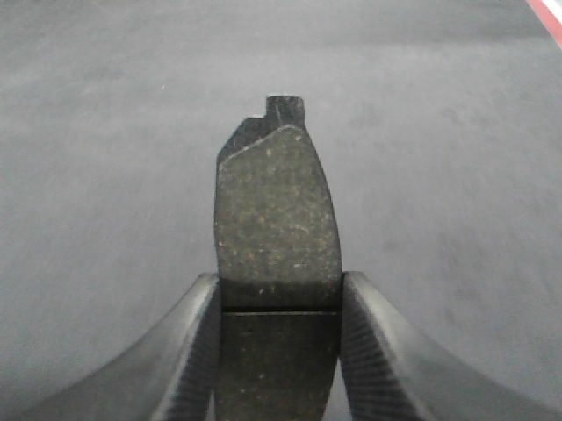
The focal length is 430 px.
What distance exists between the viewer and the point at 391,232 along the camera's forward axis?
0.425m

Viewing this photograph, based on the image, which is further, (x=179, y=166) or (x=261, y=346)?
(x=179, y=166)

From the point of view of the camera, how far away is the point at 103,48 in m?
0.786

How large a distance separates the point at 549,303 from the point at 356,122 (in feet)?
0.988

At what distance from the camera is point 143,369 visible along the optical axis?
0.078 m

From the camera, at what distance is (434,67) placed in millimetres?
651

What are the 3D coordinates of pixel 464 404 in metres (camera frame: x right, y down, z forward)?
(0.027, 0.031, 0.065)

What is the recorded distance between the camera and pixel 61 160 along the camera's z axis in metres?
0.550

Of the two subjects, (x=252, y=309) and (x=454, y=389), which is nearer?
(x=454, y=389)

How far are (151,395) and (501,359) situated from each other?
13.16 inches

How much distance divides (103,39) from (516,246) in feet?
2.534

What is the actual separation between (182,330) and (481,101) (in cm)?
58.2

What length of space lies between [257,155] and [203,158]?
41.4 centimetres

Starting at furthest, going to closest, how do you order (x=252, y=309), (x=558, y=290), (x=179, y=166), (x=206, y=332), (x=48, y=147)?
1. (x=48, y=147)
2. (x=179, y=166)
3. (x=558, y=290)
4. (x=252, y=309)
5. (x=206, y=332)

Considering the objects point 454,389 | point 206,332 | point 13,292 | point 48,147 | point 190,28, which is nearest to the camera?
point 454,389

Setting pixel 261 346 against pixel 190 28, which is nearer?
pixel 261 346

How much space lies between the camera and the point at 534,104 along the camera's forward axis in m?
0.561

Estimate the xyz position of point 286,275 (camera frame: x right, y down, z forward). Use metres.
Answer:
(0.002, 0.023, 0.126)

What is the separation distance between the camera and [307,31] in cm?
78.3

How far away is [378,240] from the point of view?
419 millimetres

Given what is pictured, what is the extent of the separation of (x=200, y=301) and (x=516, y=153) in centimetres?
48.9

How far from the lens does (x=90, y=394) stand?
0.234 feet

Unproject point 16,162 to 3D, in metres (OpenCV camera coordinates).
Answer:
(-0.338, -0.043, 0.555)
